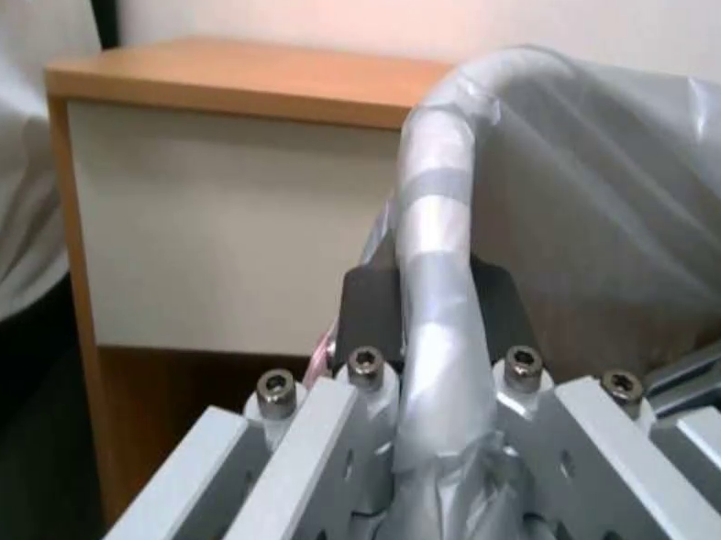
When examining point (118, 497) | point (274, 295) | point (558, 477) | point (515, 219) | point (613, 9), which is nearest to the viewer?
point (558, 477)

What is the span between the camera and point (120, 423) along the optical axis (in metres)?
0.416

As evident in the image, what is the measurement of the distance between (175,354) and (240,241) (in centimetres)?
9.7

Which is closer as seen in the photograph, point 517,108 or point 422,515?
point 422,515

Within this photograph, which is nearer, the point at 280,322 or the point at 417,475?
the point at 417,475

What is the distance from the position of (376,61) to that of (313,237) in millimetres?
286

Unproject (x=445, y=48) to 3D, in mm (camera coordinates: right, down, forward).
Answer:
(120, -235, 619)

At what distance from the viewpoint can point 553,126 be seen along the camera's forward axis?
0.122 meters

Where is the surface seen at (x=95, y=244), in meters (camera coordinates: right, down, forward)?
(-0.197, -0.015, 0.340)

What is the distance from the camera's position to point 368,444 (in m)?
0.094

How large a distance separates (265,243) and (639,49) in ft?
1.953

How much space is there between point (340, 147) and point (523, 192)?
19.6 cm

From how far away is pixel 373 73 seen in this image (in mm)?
435

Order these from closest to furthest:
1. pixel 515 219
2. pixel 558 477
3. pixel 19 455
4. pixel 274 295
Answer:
pixel 558 477
pixel 515 219
pixel 274 295
pixel 19 455

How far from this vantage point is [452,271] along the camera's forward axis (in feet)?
0.345

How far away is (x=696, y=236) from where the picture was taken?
137 mm

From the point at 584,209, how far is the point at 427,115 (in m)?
0.059

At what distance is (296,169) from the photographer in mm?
321

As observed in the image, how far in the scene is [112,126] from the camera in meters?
0.309

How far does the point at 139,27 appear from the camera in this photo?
60.5cm

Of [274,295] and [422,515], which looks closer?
[422,515]

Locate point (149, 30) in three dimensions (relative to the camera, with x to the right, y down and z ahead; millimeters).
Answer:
(-285, -243, 606)

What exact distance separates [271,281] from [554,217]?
247 millimetres
